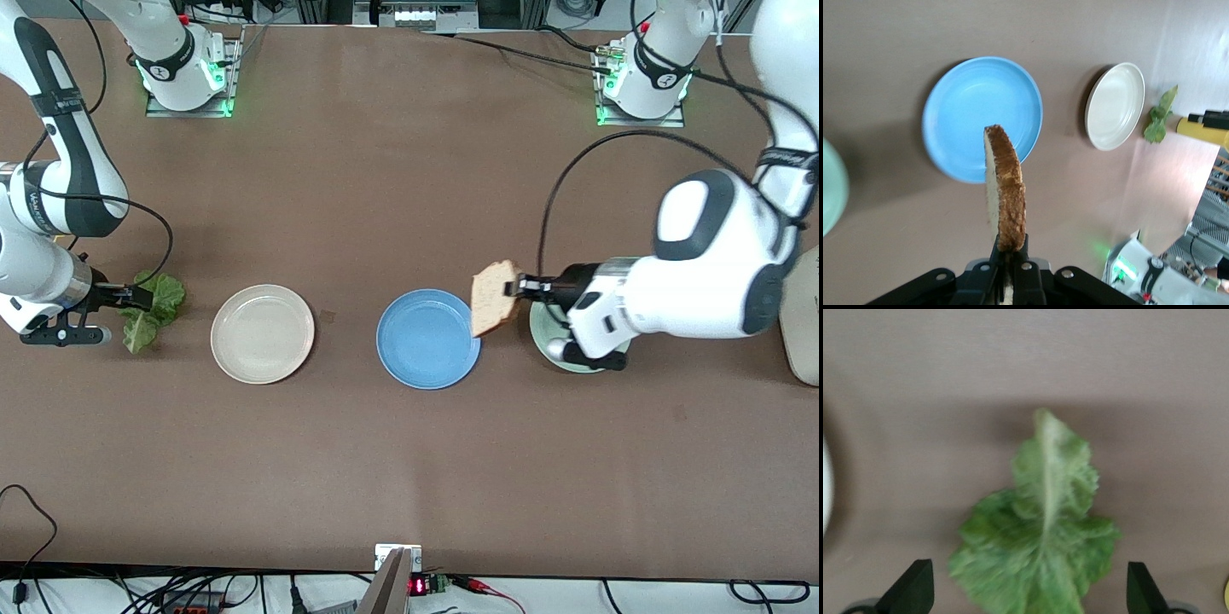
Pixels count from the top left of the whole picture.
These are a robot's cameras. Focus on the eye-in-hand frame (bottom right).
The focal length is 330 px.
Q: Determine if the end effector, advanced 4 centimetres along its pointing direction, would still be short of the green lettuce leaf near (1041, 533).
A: Yes
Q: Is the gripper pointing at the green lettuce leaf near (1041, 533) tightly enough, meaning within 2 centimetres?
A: Yes
